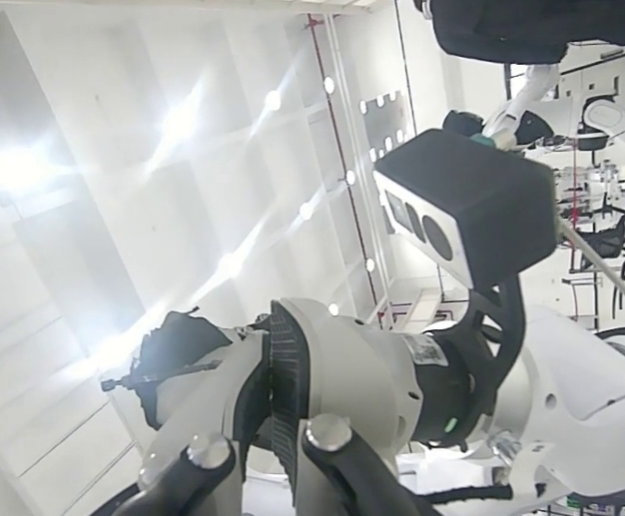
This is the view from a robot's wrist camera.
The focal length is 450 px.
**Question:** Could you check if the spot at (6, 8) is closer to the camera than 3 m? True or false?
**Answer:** False

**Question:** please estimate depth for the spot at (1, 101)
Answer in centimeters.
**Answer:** 470.4 cm

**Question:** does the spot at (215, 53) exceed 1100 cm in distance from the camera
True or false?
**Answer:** False

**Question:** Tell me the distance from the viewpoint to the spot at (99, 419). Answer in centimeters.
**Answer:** 524.6 cm

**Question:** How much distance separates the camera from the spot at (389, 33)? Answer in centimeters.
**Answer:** 798.8 cm

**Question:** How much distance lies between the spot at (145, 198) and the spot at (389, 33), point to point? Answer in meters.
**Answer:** 4.993 m

